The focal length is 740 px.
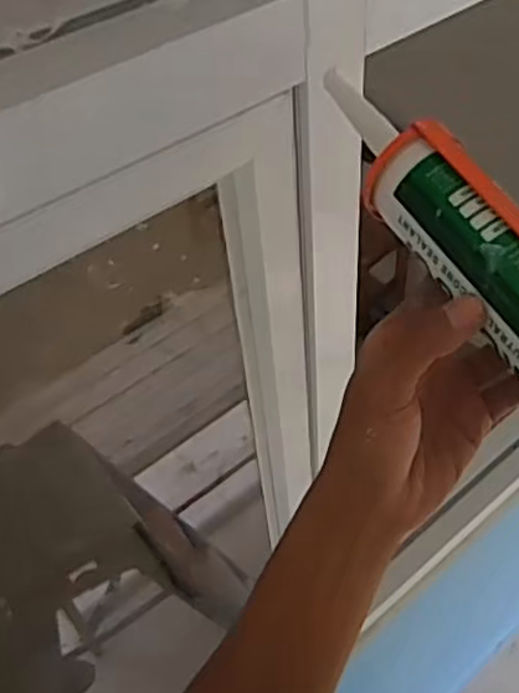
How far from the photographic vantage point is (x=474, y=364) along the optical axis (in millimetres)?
373

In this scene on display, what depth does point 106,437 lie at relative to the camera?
1.90 metres

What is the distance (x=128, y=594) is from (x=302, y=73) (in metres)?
2.02

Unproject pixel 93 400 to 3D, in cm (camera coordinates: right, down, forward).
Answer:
(-46.9, 16.3, 217.4)

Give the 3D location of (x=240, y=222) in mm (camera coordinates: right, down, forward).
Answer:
(-10, -74, 471)

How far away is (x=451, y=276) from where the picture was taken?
33.3cm

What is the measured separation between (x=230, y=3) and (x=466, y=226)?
165mm

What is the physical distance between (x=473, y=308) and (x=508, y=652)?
199.3 cm

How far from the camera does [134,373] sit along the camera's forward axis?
2234 millimetres

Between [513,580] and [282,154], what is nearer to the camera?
[282,154]

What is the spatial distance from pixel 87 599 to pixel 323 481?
1999mm

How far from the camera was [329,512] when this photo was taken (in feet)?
1.16

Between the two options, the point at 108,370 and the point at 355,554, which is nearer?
the point at 355,554

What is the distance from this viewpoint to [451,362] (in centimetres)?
37.3

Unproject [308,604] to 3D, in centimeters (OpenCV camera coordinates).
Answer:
(2.4, 13.0, 35.6)

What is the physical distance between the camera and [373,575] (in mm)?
357

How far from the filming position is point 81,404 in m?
2.17

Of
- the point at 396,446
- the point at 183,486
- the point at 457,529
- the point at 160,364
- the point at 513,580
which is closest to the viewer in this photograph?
the point at 396,446

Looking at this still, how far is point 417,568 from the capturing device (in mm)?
1109

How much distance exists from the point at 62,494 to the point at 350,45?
29.67 inches

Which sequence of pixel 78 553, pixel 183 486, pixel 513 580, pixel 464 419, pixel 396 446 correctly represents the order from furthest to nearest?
pixel 183 486, pixel 513 580, pixel 78 553, pixel 464 419, pixel 396 446

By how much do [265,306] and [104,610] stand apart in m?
1.89

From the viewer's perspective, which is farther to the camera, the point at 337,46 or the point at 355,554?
the point at 337,46
